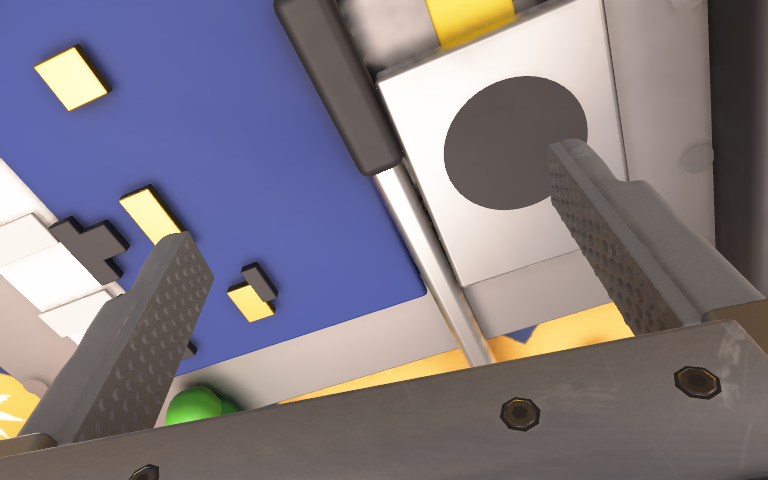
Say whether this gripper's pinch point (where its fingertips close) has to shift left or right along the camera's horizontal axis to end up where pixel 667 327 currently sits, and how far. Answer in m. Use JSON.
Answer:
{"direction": "right", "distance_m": 0.054}

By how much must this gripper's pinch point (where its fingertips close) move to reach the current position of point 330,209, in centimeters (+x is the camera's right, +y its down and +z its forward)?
(-2.4, -0.9, 10.9)

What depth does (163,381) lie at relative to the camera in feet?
0.408

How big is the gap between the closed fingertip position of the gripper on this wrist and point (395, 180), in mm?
95

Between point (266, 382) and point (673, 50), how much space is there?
1.026 ft

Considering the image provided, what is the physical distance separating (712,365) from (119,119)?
0.817ft

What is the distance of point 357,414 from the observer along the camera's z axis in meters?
0.066

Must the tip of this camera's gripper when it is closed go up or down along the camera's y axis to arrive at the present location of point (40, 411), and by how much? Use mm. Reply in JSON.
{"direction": "down", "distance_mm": 43}

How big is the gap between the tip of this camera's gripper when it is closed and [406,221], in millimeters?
107

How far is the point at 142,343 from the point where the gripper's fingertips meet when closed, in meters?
0.072

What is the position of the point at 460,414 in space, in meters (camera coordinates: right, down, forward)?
(0.010, 0.022, 0.062)

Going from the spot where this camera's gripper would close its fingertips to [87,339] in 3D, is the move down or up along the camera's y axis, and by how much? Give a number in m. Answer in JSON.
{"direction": "down", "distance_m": 0.031}

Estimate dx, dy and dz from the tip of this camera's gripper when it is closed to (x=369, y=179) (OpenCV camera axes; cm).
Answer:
(-0.3, -2.4, 10.0)

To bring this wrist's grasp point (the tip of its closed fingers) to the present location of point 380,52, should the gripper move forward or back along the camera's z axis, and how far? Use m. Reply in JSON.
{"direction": "forward", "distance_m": 0.073}

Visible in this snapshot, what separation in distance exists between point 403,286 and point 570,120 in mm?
130

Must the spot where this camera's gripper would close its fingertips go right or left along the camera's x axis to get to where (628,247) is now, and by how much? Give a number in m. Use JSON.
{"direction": "right", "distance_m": 0.054}

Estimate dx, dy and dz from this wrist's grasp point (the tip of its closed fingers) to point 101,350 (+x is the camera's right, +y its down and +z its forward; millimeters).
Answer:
(-60, 33, -41)

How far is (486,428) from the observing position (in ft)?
0.197

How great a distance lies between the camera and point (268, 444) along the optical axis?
0.066 metres

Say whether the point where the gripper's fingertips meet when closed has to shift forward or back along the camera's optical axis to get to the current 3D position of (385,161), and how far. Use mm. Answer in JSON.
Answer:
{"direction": "forward", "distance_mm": 82}
